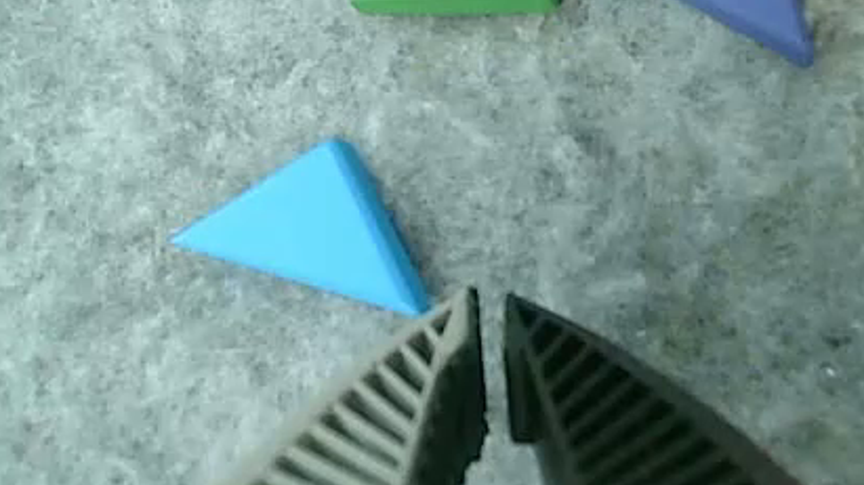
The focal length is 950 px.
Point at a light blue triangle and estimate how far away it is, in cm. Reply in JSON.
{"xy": [305, 229], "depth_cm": 15.2}
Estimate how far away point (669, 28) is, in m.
0.156
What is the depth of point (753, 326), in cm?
14.3
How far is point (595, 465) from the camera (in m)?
0.095
